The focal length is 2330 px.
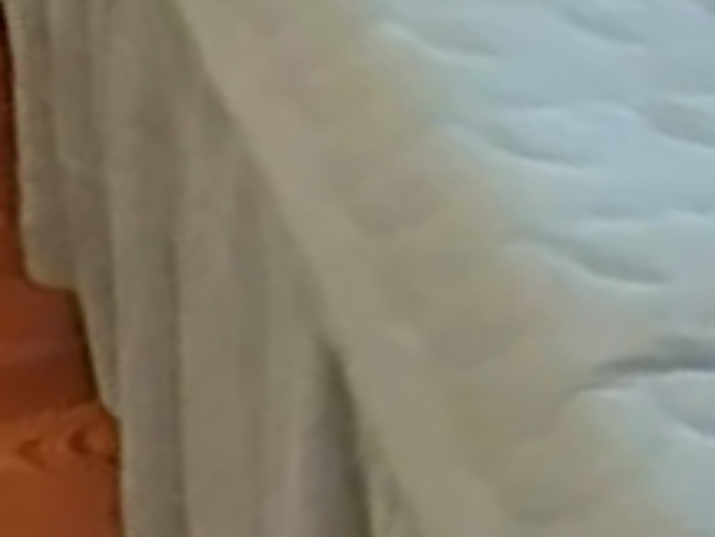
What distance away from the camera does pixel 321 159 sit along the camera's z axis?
656 millimetres

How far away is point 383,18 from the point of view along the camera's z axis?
655 millimetres

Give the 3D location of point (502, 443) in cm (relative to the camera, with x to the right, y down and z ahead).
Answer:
(3.2, 3.9, 51.5)

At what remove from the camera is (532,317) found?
0.53 meters

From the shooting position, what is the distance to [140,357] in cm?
94.9

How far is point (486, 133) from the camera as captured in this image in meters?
0.60

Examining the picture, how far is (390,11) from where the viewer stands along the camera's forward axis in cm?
66.0

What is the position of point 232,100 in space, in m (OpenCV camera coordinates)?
(-0.037, -0.050, 0.692)

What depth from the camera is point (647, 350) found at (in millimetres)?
506

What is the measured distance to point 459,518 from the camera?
1.687 feet

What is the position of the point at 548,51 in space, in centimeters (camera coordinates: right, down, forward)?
(5.3, -6.1, 64.5)

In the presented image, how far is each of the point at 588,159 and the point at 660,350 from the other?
0.10 meters

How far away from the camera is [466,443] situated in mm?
524
